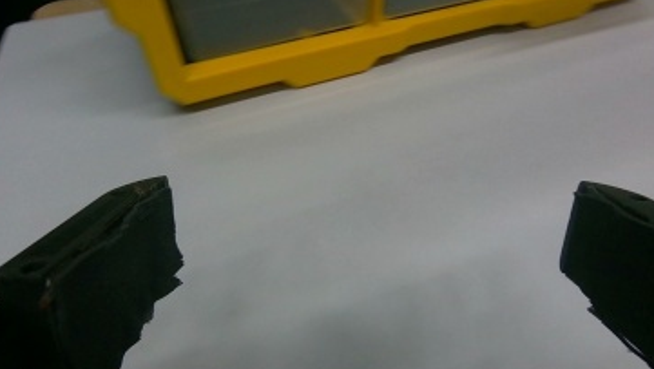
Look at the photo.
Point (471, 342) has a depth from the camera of 140mm.
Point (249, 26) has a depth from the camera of 220mm.
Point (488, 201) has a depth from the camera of 182mm.
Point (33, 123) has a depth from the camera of 227mm.
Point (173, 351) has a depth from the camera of 140mm.
